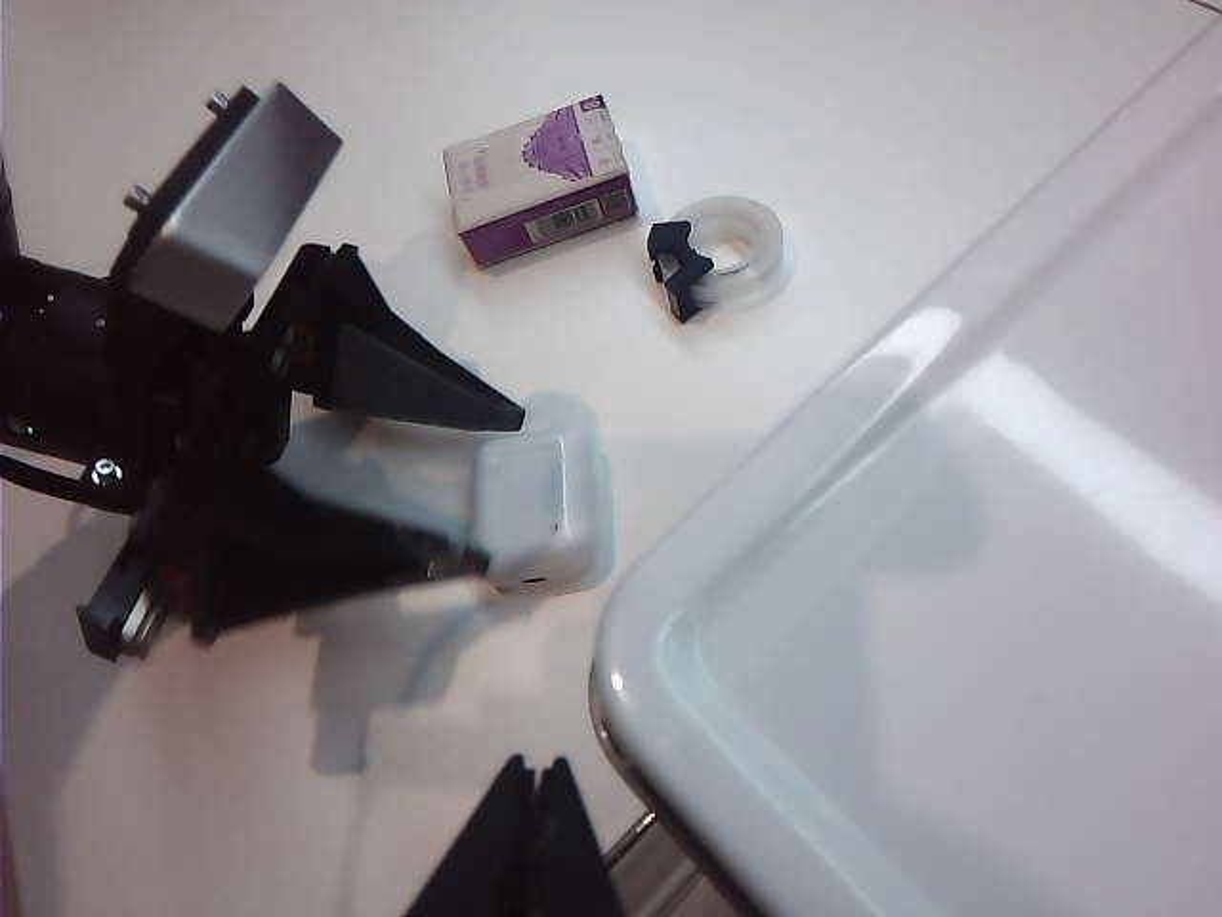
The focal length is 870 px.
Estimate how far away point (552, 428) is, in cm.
32.1
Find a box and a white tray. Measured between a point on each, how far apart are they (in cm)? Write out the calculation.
Box: pixel (545, 180), depth: about 35.0 cm
White tray: pixel (909, 673), depth: about 24.6 cm
Offset across the image: about 20.6 cm
Depth offset = 35.0 - 24.6 = 10.4 cm
Straight-line distance = sqrt(offset across the image^2 + depth offset^2) = sqrt(20.6^2 + 10.4^2) = 23.1 cm
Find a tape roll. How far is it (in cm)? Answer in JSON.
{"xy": [736, 228], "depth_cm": 33.6}
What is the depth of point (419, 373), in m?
0.295
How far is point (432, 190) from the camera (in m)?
0.409
